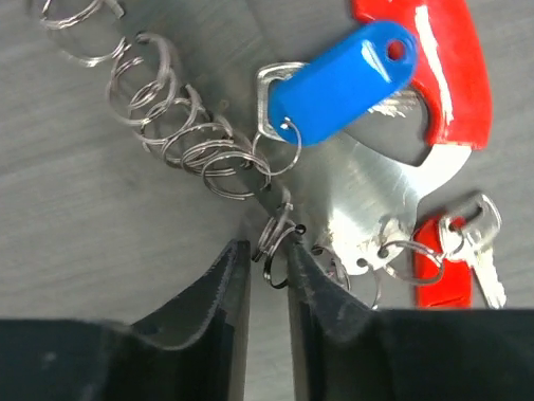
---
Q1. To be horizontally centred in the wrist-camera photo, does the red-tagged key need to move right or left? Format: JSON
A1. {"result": "left"}

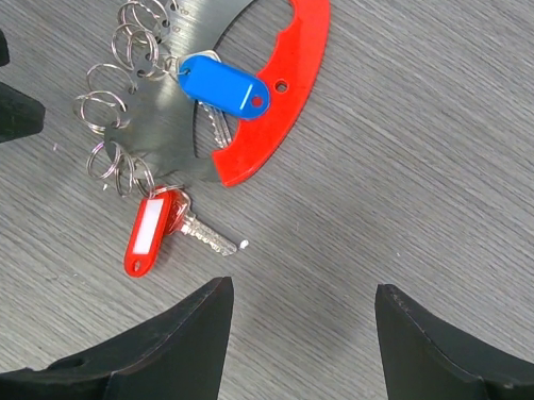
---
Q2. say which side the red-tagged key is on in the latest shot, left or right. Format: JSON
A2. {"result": "left"}

